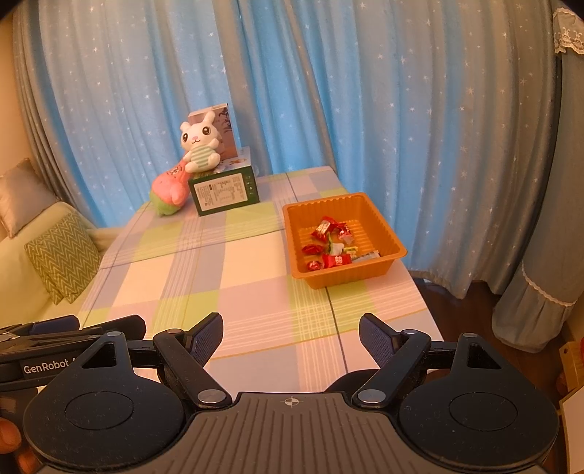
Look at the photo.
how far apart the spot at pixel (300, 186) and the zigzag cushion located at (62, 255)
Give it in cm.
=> Best guess: 127 centimetres.
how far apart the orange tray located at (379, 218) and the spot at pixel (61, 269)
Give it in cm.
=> Best guess: 149 centimetres.
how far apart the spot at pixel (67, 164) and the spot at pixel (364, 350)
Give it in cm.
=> Best guess: 179 centimetres.
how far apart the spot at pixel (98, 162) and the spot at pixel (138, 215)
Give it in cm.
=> Best guess: 67 centimetres.
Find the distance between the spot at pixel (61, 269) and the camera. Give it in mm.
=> The depth is 1063 millimetres.
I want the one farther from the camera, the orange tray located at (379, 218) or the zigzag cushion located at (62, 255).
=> The zigzag cushion is further away.
